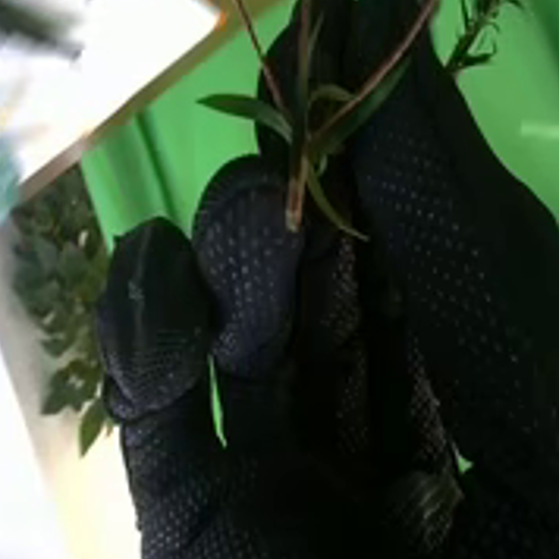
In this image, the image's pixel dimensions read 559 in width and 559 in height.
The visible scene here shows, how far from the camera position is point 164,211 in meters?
1.391

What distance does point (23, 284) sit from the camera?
2751 millimetres

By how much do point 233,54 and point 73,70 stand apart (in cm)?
106.3

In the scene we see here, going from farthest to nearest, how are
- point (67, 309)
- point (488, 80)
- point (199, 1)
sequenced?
1. point (67, 309)
2. point (488, 80)
3. point (199, 1)

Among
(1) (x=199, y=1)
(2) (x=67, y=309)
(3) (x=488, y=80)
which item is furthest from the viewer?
(2) (x=67, y=309)

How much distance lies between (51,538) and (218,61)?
2479mm

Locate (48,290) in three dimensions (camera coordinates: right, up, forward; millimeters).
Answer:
(-1694, -41, 2767)

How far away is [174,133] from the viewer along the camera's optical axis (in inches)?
53.22

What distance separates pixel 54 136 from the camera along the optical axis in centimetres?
34.1

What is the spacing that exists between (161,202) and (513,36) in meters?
1.290

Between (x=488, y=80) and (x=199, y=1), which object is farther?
(x=488, y=80)

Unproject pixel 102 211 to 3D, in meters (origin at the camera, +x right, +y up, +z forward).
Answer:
(-0.659, 0.144, 1.378)

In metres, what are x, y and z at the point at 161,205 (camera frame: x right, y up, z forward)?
(-0.445, 0.160, 1.389)

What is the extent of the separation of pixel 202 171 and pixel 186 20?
3.551 ft

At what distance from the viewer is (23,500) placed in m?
2.682

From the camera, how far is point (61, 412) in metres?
2.847

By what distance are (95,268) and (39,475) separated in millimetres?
880

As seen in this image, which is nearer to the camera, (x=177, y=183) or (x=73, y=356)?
(x=177, y=183)

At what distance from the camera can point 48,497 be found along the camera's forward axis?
8.781 feet

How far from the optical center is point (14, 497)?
105.65 inches

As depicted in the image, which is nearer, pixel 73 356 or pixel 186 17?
pixel 186 17

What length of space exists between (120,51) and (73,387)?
121.64 inches

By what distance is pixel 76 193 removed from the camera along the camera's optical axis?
9.443 feet
